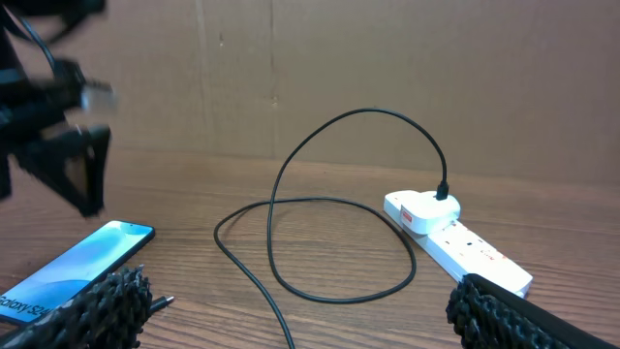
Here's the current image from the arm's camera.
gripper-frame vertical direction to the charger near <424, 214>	down
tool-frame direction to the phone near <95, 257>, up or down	down
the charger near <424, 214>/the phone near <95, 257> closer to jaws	the charger
